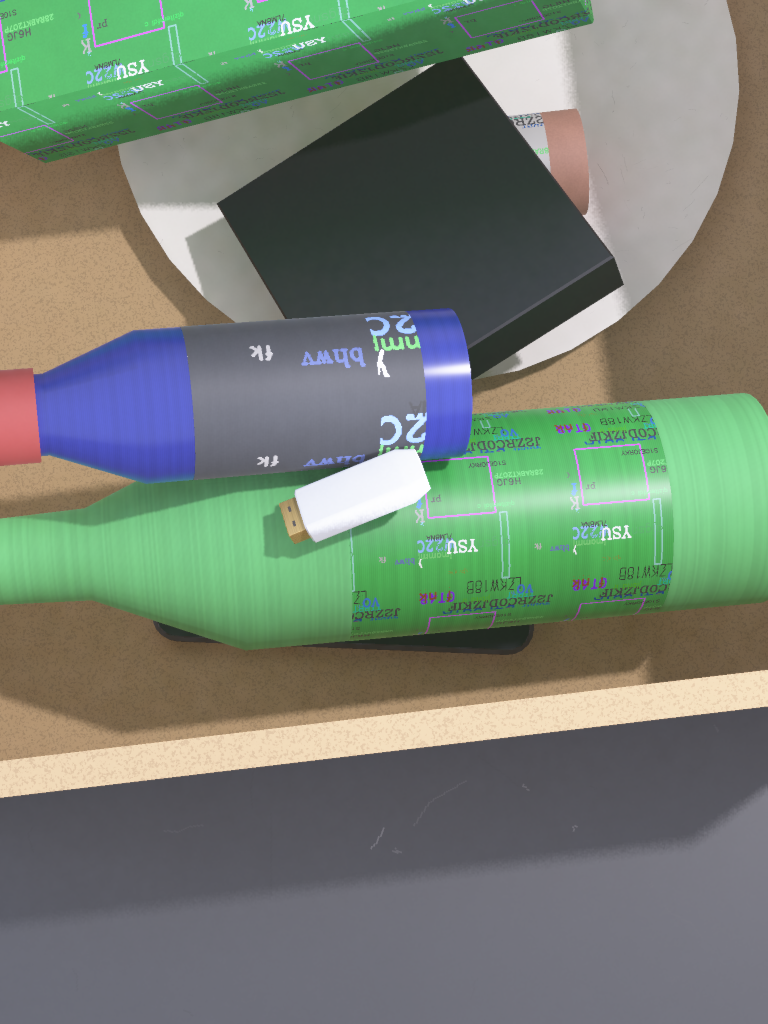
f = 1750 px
approx. length of the plug: 4.7 cm
width of the plug in scene: 1.8 cm
3D distance between the plug near (355,496) and the bottle near (248,398): 4.7 cm
the plug distance from lens: 55.4 cm
distant one of the box near (425,220), the bottle near (248,398): the box
